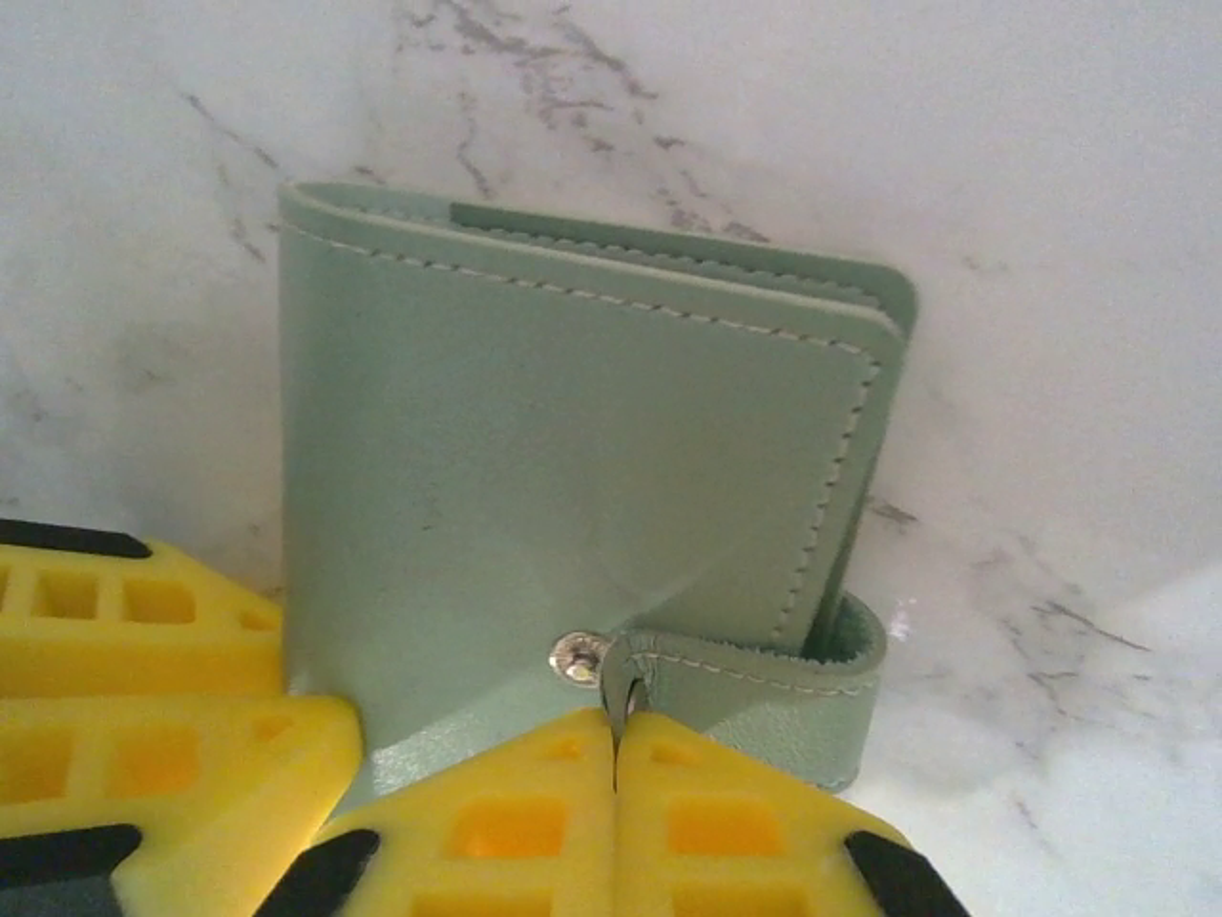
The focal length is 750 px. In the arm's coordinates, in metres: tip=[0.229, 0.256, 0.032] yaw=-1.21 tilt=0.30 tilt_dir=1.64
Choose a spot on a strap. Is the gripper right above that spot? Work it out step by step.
Strap: pixel (795, 711)
Where the gripper would land: (660, 654)
Offset right in the image ≈ 0.021 m
Offset up in the image ≈ 0.006 m, ignoring height (the point only appears below the landing spot because of the viewpoint)
Image right, in the arm's axes = (cos(yaw), sin(yaw)) = (cos(-1.21), sin(-1.21)) = (0.353, -0.936)
Image up, in the arm's axes = (-sin(yaw), cos(yaw)) = (0.936, 0.353)
Move = offset right × image right + offset up × image up = 0.021 × (0.353, -0.936) + 0.006 × (0.936, 0.353) = (0.013, -0.018) m
Target = tip + move = (0.229, 0.256) + (0.013, -0.018) = (0.242, 0.238) m
Distance to move = √(0.013² + (-0.018)²) = 0.022 m
Lined up (within 0.02 m)? 0.022 ≥ 0.02, so no
